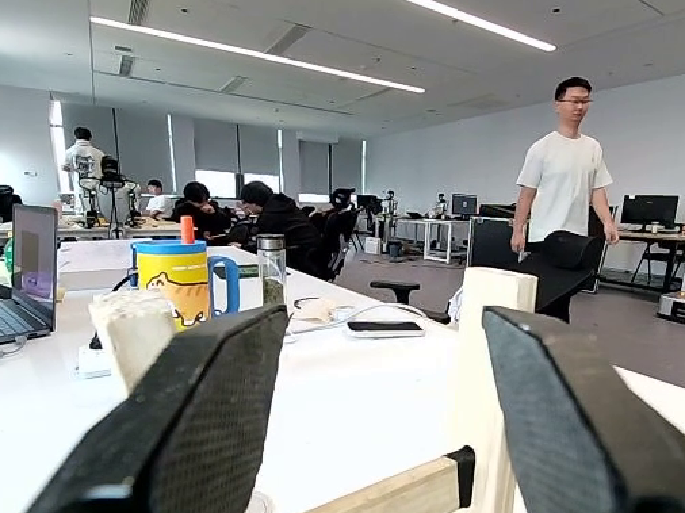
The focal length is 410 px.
At what distance from the camera does the surface at 274,264 appear?
(A) 213 centimeters
(B) 1019 centimeters
(C) 465 centimeters
(D) 97 centimeters
D
At what distance from the camera does the surface at 99,264 appear?
(A) 236 centimeters
(B) 68 centimeters
(C) 126 centimeters
C
What's the camera depth reading for the surface at 459,413?
(A) 21 centimeters
(B) 10 centimeters
A
